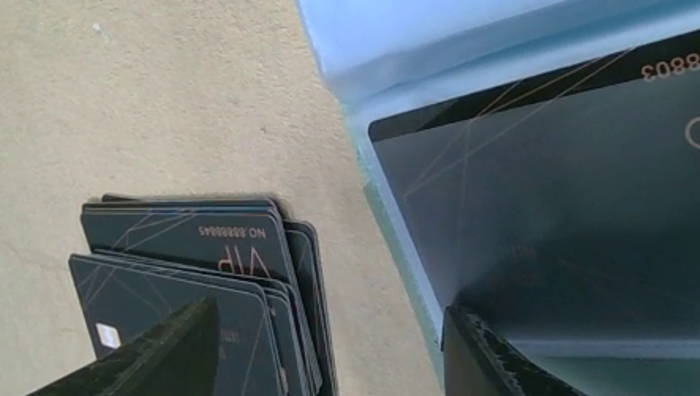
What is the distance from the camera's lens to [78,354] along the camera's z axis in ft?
0.869

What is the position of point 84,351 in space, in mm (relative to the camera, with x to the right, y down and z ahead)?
(-102, 59, 262)

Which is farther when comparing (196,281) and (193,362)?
(196,281)

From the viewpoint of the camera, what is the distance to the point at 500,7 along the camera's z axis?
117mm

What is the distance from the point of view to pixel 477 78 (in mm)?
124

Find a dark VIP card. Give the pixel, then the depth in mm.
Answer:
(666, 201), 112 mm

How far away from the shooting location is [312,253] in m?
0.175

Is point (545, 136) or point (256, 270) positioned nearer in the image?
point (545, 136)

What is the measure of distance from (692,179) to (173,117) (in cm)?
13.3

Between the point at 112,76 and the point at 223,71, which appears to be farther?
the point at 112,76

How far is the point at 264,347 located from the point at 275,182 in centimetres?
4.6

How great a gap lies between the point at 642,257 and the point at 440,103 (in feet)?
0.153

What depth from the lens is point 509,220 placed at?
130 mm

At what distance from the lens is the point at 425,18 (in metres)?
0.125

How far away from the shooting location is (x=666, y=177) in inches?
4.35

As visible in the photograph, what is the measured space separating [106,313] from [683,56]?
188 millimetres

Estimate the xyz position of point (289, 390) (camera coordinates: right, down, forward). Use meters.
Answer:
(-0.016, 0.053, 0.187)

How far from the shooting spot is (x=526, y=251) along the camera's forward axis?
0.429ft
